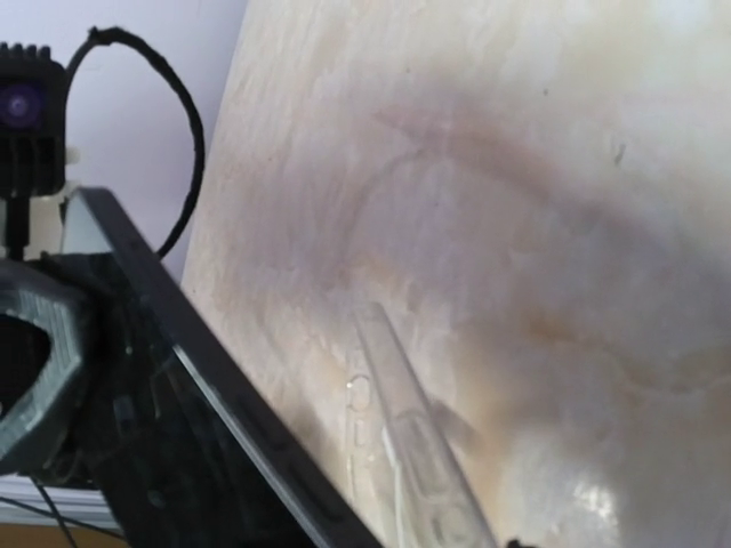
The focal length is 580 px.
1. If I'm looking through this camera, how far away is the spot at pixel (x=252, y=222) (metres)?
0.418 metres.
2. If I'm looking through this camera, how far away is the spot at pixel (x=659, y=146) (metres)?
0.121 metres.
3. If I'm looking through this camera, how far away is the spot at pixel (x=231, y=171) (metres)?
0.516 metres.
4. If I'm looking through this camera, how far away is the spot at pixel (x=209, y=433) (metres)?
0.092 metres.
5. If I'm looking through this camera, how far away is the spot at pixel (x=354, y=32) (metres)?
0.297 metres.
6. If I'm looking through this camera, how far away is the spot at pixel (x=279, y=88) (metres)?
0.414 metres.
